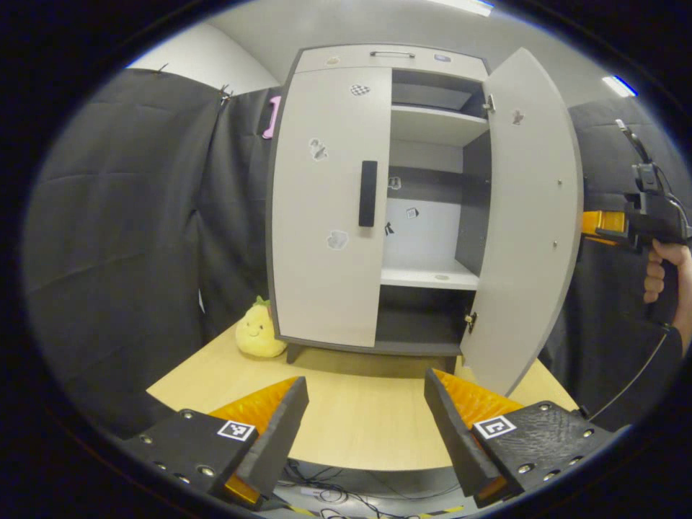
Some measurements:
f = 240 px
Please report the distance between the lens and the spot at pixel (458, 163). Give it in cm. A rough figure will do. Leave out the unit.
67
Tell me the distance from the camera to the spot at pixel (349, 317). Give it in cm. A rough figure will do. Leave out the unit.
56
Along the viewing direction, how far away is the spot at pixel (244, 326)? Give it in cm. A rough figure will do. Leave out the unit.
67
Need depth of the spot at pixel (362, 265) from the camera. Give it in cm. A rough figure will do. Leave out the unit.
52
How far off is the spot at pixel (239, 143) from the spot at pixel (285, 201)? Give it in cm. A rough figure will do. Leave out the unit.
86
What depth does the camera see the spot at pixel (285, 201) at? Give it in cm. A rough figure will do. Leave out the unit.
51
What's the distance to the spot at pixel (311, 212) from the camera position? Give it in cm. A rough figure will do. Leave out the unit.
51
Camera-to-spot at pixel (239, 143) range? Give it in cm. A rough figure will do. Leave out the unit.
100
